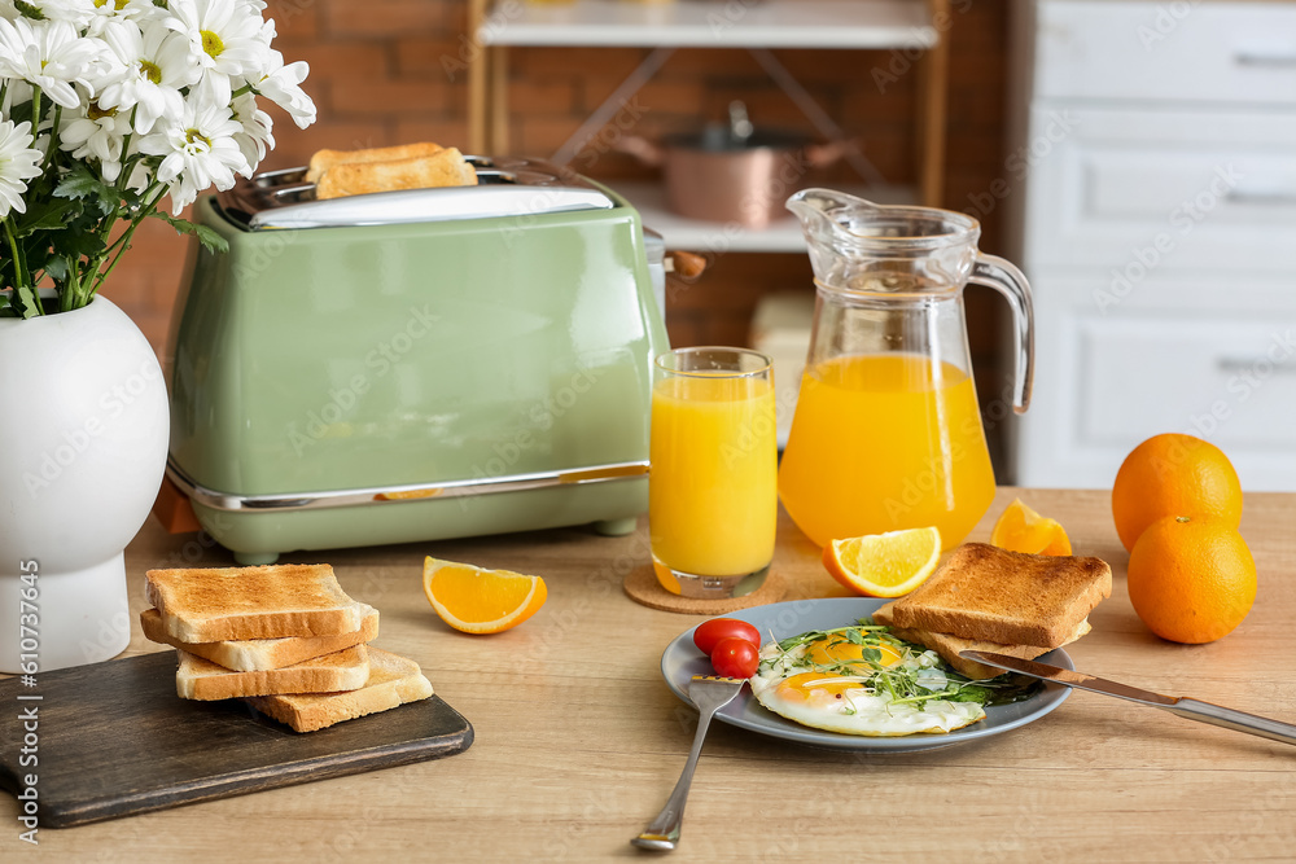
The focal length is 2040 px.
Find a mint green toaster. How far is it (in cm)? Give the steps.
Pixel: (416, 363)
Opposite edges: (171, 398), (661, 324)
Size in the image = sqrt((661 - 171)**2 + (398 - 324)**2) = 496 px
True size ~ 30.5 cm
Depth = focal length * true size / size in the image = 2040 * 30.5 / 496 = 125.4 cm
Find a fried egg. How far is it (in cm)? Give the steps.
Pixel: (859, 685)
Opposite edges: (758, 667), (979, 704)
Size in the image = sqrt((979 - 758)**2 + (704 - 667)**2) = 224 px
True size ~ 11.5 cm
Depth = focal length * true size / size in the image = 2040 * 11.5 / 224 = 104.7 cm
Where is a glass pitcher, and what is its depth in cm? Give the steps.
Pixel: (893, 373)
Opposite edges: (883, 531), (901, 207)
Size in the image = sqrt((901 - 883)**2 + (531 - 207)**2) = 324 px
True size ~ 20.0 cm
Depth = focal length * true size / size in the image = 2040 * 20.0 / 324 = 125.9 cm
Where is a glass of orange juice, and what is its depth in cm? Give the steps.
Pixel: (713, 472)
Opposite edges: (710, 596), (713, 347)
Size in the image = sqrt((713 - 710)**2 + (596 - 347)**2) = 249 px
True size ~ 14.8 cm
Depth = focal length * true size / size in the image = 2040 * 14.8 / 249 = 121.3 cm
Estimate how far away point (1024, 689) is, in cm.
107.0
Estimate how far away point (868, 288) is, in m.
1.250
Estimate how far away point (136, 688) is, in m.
1.091
